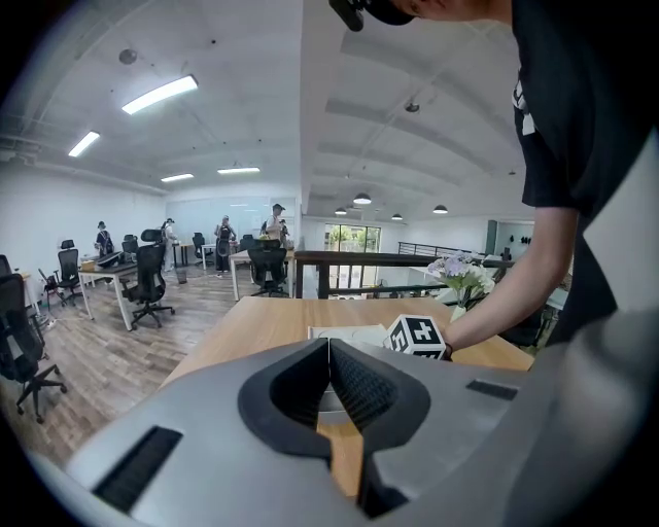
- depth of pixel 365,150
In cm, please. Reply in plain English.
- The distance from the camera to pixel 365,150 is 369.1 cm.
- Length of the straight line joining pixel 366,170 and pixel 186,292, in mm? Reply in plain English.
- A string stretched from pixel 366,170 to pixel 186,292 would measure 5912 mm.
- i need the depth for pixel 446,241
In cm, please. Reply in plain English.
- In camera coordinates, pixel 446,241 has a depth of 552.2 cm.
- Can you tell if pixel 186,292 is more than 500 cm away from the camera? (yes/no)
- no
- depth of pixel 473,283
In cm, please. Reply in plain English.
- Pixel 473,283 has a depth from the camera of 47.6 cm.
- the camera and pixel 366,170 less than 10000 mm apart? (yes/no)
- yes
